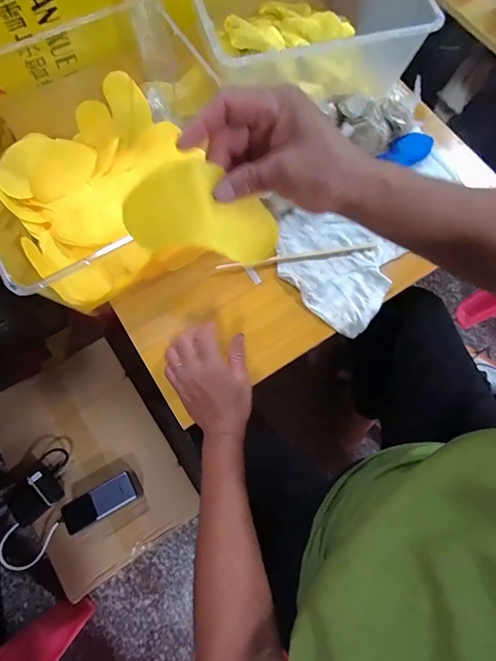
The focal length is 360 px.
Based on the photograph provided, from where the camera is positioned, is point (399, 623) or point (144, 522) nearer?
point (399, 623)

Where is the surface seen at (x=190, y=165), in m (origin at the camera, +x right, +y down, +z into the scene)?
(-0.040, -0.115, 0.250)

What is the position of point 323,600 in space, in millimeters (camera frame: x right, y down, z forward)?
(50, 181, 241)

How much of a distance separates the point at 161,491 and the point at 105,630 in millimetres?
370

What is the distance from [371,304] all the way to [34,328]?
3.134ft

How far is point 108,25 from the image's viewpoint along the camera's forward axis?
23.74 inches

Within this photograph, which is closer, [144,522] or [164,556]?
[144,522]

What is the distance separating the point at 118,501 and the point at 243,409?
0.40 metres

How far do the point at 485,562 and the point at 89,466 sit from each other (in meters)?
0.69

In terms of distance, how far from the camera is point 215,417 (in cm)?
38.9

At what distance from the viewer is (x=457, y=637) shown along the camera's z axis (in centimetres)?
19.1

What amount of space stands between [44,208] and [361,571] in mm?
536

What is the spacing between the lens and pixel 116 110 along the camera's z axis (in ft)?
1.69

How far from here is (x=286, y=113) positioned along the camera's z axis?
0.753 feet

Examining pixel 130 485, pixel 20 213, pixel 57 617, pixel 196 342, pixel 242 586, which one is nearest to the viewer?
pixel 242 586

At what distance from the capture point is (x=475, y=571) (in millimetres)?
207

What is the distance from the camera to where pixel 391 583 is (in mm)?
229

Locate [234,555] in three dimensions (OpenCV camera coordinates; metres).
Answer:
(-0.013, 0.208, 0.332)

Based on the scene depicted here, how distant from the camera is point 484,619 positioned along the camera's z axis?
0.19 meters

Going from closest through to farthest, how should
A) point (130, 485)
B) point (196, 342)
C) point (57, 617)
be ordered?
point (196, 342)
point (130, 485)
point (57, 617)

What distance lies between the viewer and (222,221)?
0.27m

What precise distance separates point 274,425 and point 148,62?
2.041 feet

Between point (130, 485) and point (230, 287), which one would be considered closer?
point (230, 287)
